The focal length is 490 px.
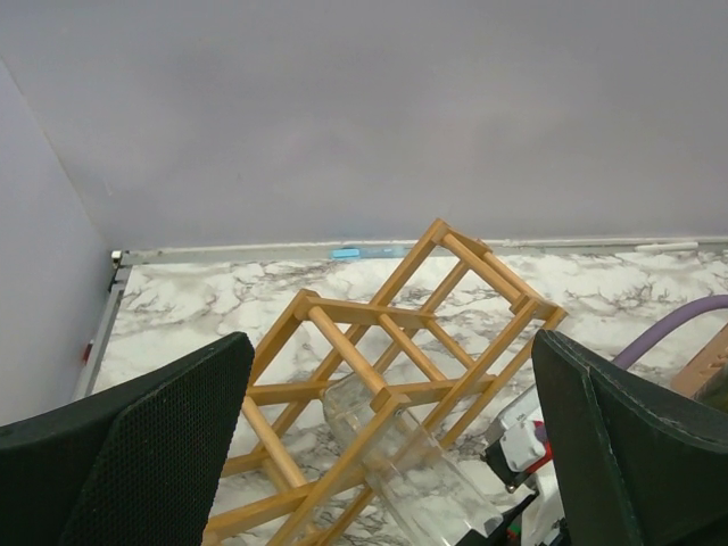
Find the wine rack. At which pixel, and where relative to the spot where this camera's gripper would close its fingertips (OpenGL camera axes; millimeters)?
[383,324], offset (13, -31, -341)

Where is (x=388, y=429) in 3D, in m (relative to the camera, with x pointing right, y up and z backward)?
(0.017, -0.107, -0.336)

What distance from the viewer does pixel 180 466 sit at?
105 mm

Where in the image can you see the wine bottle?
(412, 461)

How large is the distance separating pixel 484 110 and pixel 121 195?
0.501 m

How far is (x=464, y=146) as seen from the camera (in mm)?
669

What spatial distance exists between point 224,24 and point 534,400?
19.73 inches

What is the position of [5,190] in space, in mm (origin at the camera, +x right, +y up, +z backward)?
(-376, 87, -558)

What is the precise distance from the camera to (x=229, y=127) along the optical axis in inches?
25.00

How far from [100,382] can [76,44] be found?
15.03 inches

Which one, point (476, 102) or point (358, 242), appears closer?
point (476, 102)

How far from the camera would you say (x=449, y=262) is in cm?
76.8

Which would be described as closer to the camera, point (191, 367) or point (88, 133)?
point (191, 367)

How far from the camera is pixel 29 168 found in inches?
23.67

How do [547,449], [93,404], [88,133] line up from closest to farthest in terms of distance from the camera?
[93,404] < [547,449] < [88,133]

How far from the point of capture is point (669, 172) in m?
0.721

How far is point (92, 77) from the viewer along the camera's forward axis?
0.582m

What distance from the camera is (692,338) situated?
0.677 metres

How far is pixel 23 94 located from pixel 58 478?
66.3cm
